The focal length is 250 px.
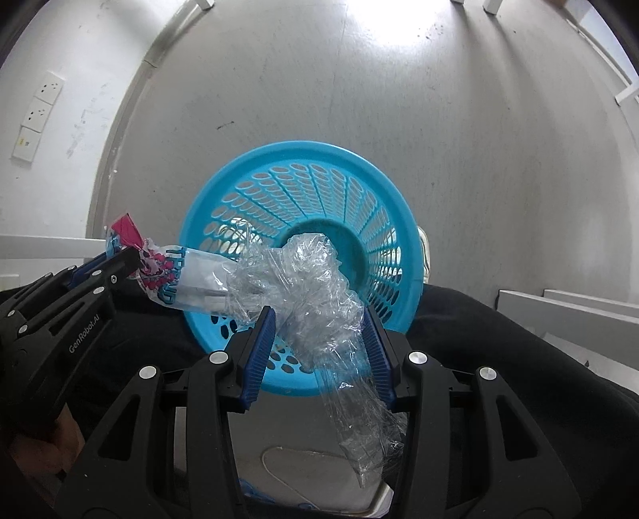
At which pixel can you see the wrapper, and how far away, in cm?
(188, 280), 16.9 cm

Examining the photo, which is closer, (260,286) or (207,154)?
(260,286)

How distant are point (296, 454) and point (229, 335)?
1.532ft

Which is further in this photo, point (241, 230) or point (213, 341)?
point (241, 230)

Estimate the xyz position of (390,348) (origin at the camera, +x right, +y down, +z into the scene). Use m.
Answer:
(0.028, 0.037, 0.086)

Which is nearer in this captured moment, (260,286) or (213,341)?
(260,286)

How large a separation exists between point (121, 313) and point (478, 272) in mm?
594

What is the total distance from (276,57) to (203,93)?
0.227m

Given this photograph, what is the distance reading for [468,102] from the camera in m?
0.432

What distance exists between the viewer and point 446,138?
445mm

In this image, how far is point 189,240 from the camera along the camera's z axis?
0.842 ft

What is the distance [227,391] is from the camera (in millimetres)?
65

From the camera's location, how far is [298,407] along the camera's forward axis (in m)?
0.482

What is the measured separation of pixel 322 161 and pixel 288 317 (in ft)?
0.572

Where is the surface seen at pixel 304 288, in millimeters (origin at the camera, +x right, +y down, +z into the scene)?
(-7, 20, 134)

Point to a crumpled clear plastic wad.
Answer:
(316,288)

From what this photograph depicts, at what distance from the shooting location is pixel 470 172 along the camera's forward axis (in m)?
0.437

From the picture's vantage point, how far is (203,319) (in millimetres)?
262

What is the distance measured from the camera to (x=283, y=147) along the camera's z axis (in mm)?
238
